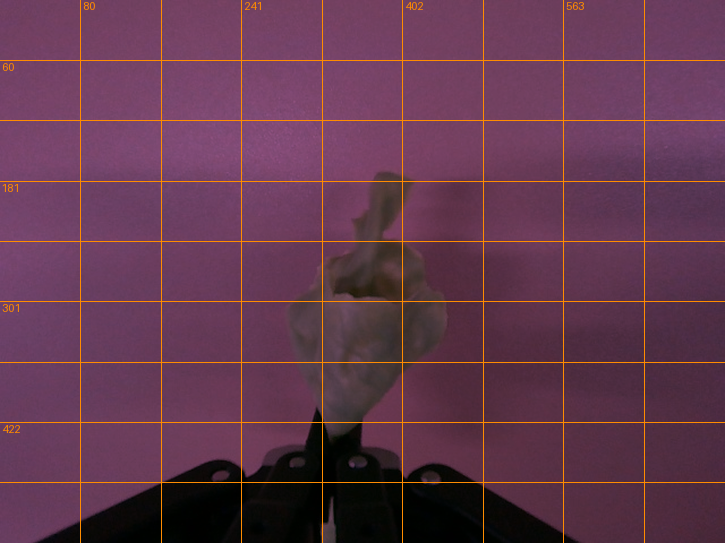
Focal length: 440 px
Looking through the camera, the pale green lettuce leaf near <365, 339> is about 12.2 cm away.
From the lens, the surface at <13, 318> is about 28.3 cm away.
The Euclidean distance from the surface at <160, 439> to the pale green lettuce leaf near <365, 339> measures 22.9 cm.
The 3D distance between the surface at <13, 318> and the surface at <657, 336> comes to 38.1 cm.
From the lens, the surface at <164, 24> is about 22.2 cm away.
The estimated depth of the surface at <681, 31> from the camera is 18.5 cm.
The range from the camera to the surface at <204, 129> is 23.1 cm.
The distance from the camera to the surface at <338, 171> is 22.4 cm.
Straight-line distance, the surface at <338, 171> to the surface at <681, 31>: 16.1 cm.
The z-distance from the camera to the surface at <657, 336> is 21.7 cm.
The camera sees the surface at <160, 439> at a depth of 28.5 cm.
